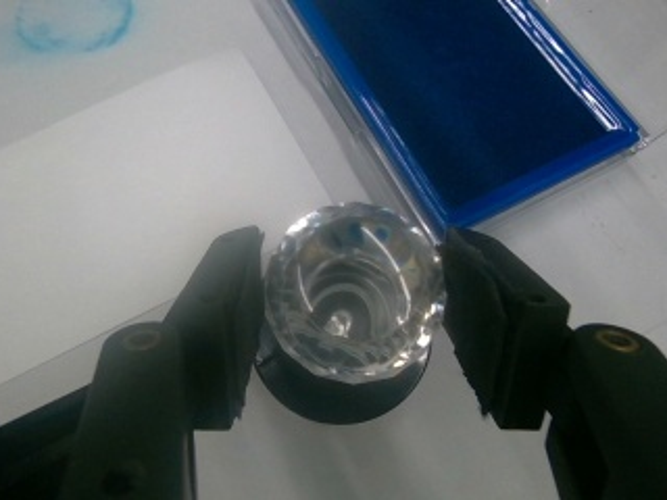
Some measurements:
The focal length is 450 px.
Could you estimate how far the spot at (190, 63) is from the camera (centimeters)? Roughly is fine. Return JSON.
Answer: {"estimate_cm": 18}
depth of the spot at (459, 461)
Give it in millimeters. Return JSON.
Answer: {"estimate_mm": 139}
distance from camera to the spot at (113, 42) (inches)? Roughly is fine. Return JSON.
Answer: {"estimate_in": 7}
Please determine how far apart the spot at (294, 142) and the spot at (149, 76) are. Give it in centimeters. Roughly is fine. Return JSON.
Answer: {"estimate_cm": 7}
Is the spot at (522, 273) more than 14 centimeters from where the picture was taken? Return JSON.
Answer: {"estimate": false}
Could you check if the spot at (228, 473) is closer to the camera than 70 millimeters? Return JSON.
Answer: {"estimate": false}
